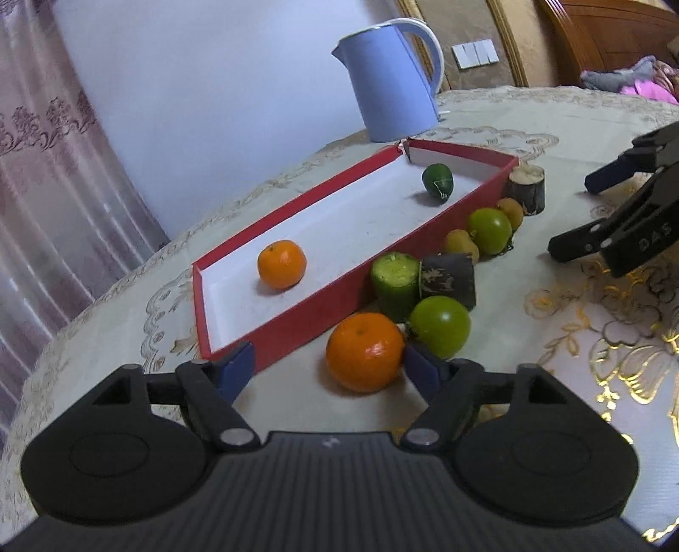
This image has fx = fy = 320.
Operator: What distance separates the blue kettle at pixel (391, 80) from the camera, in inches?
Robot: 19.6 inches
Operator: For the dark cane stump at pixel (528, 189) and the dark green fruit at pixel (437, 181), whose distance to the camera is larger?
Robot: The dark green fruit
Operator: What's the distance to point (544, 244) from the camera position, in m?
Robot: 0.194 meters
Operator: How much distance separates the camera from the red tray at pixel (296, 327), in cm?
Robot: 20.5 centimeters
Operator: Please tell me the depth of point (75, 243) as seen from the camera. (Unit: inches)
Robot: 30.1 inches
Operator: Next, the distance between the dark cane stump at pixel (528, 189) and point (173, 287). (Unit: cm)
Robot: 43.3 centimeters
